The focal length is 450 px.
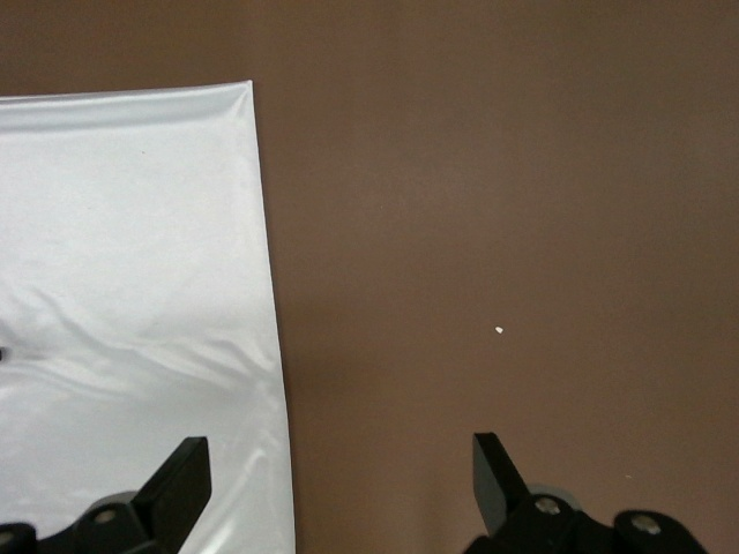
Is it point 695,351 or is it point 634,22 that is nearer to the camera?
point 634,22

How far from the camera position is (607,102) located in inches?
23.65

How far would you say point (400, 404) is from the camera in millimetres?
625

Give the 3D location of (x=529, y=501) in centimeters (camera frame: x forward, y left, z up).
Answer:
(10.6, -3.8, -5.3)

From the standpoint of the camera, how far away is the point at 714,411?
644 millimetres

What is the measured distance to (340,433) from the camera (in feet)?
2.05

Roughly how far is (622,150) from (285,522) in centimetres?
70.0

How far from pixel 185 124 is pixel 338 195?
0.22 m

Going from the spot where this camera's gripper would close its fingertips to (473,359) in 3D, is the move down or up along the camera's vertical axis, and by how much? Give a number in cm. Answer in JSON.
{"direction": "down", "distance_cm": 5.3}

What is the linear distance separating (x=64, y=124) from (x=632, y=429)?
88.5 centimetres

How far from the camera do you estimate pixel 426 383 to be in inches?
24.57

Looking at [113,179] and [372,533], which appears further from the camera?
[372,533]

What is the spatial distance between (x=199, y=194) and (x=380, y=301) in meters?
0.28

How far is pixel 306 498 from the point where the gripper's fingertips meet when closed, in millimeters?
537

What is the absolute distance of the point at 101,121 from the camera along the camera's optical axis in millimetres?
575

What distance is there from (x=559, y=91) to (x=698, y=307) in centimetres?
36.3

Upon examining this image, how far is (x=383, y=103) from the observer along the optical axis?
0.59 m

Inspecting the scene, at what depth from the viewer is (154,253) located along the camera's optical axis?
1.947 ft

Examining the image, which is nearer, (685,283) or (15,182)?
(15,182)

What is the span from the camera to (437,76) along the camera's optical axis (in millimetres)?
589

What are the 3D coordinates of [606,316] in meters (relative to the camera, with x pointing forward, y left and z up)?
(0.626, -0.331, -0.054)

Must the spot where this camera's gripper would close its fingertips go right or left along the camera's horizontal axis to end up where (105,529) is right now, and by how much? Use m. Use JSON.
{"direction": "left", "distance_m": 0.049}

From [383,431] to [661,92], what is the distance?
0.60m

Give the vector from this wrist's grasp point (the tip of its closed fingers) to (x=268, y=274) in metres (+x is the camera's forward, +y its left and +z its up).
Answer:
(0.438, 0.129, 0.066)

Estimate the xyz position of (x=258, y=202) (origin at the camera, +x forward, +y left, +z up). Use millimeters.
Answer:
(593, 151, 101)
